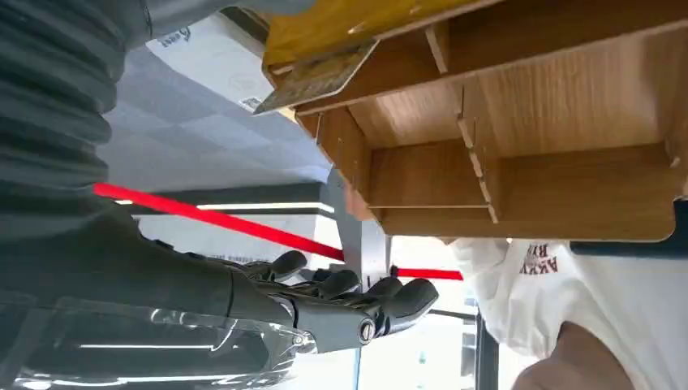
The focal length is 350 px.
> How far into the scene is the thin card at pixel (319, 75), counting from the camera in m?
Roughly 0.170 m.
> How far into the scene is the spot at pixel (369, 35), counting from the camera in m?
Roughly 0.169 m.
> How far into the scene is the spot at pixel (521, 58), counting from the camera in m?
Roughly 0.151 m.
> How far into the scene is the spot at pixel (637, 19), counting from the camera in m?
Roughly 0.130 m.
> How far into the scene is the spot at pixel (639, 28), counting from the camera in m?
Roughly 0.128 m.
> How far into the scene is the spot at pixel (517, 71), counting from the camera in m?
Roughly 0.205 m.
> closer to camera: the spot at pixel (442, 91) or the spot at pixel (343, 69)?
The spot at pixel (343, 69), it seems.
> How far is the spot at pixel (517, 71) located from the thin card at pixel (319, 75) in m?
The distance is about 0.120 m.
